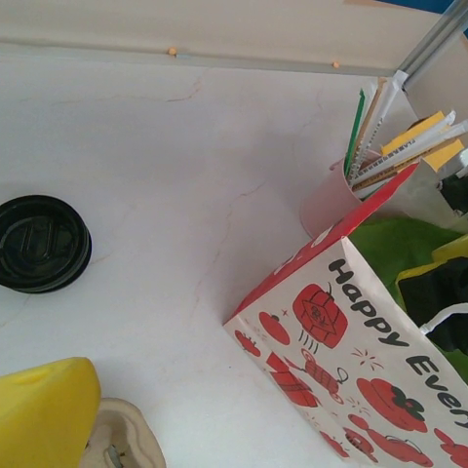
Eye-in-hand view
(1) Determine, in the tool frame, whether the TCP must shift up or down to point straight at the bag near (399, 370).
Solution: down
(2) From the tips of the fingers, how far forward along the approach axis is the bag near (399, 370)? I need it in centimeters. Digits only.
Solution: 11.5
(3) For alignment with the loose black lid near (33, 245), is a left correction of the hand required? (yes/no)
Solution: yes
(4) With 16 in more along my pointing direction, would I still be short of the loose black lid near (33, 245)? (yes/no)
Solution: no
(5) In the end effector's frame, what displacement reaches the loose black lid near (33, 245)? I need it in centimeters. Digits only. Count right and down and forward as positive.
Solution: [-23.9, 9.4, 24.8]
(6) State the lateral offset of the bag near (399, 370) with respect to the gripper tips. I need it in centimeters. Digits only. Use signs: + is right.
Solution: 7.3
